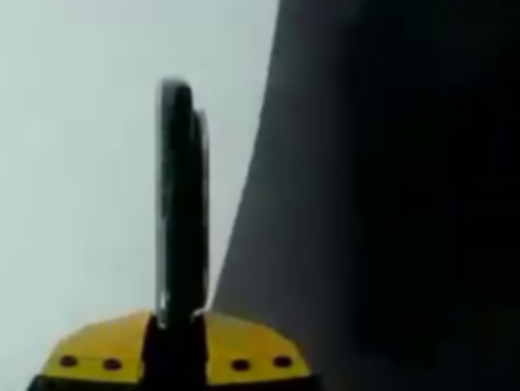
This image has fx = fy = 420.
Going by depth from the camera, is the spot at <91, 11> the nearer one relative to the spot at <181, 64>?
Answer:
yep
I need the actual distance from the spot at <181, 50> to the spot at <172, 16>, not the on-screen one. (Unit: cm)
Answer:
approximately 3.6 cm
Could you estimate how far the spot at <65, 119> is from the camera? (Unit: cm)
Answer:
approximately 40.1 cm
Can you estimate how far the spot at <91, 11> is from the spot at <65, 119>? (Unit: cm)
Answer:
approximately 12.5 cm
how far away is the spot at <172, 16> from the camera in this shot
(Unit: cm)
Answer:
approximately 35.5 cm
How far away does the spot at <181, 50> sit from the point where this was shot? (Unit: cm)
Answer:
approximately 38.1 cm
